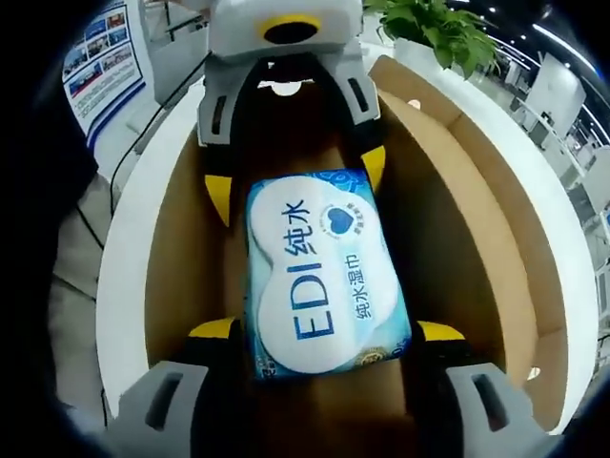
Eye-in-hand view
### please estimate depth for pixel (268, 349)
It's about 3.2 in away.

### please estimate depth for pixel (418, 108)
It's about 7.3 in away.

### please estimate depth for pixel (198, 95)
It's about 13.9 in away.

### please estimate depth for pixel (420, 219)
It's about 4.6 in away.

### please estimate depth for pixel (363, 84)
It's about 4.2 in away.

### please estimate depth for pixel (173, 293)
It's about 3.3 in away.

